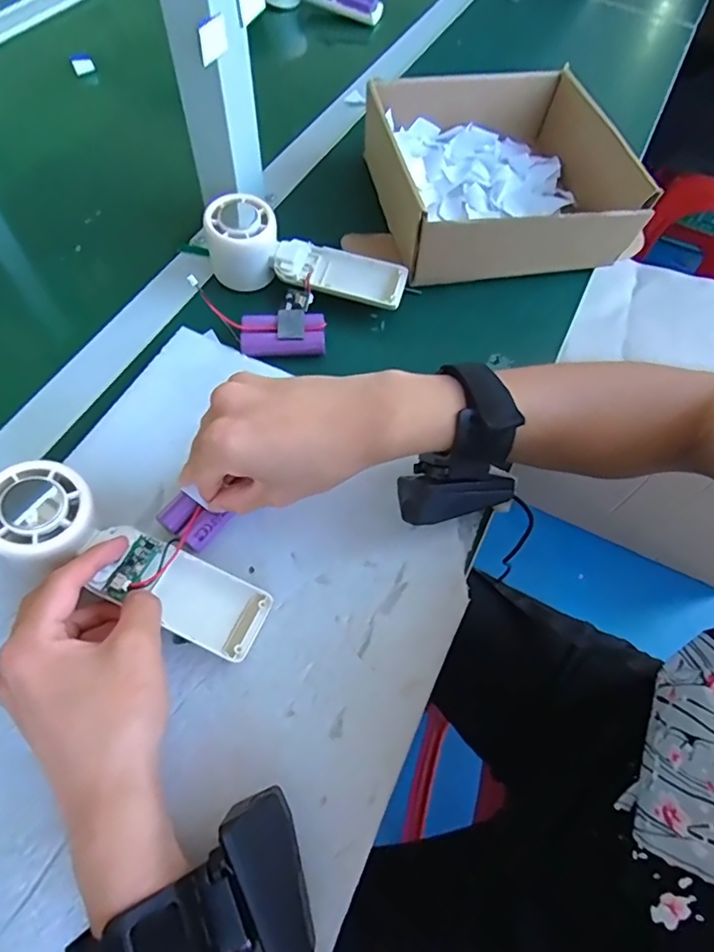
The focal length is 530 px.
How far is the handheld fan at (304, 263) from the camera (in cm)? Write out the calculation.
Edge pixels: (202, 216), (397, 309)
Real span ≈ 17.8 cm
Span in the image = √((397 − 202)² + (309 − 216)²) = 216 px
Depth = focal length × real span ÷ span in the image = 530 × 17.8 ÷ 216 = 43.7 cm
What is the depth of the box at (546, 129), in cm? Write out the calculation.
Edge pixels: (370, 176), (651, 177)
Real span ≈ 26.6 cm
Span in the image = √((651 − 370)² + (177 − 176)²) = 281 px
Depth = focal length × real span ÷ span in the image = 530 × 26.6 ÷ 281 = 50.2 cm
